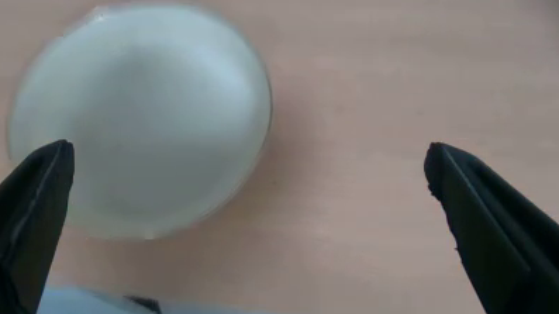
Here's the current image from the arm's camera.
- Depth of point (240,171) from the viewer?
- 24.5 cm
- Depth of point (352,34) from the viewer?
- 30.0 cm
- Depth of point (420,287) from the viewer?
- 22.4 cm
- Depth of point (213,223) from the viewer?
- 23.3 cm
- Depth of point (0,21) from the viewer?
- 29.5 cm
